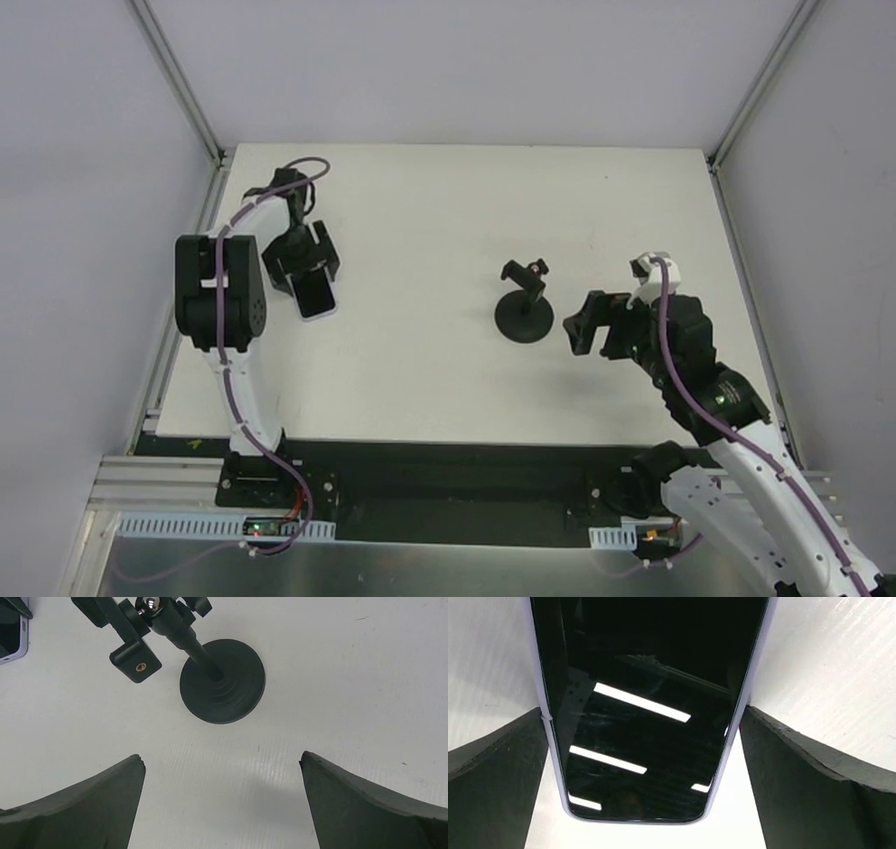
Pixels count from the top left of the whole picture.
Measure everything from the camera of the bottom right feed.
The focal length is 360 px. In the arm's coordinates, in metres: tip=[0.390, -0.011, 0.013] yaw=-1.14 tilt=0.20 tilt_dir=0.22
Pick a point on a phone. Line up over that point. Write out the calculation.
Phone: at (647, 675)
Where the gripper would land: (644, 713)
Error right in the picture ~ 0.001 m
Error up in the picture ~ 0.028 m
Picture right, in the arm's axes = (cos(yaw), sin(yaw)) = (cos(-1.14), sin(-1.14)) = (0.418, -0.909)
Picture up, in the arm's axes = (-sin(yaw), cos(yaw)) = (0.909, 0.418)
Move = error right * picture right + error up * picture up = 0.001 * (0.418, -0.909) + 0.028 * (0.909, 0.418) = (0.026, 0.011) m
New position = tip + move = (0.390, -0.011) + (0.026, 0.011) = (0.416, 0.000) m
Distance to move = sqrt(0.026**2 + 0.011**2) = 0.028 m
Already lined up (within 0.02 m)? 0.028 >= 0.02, so no
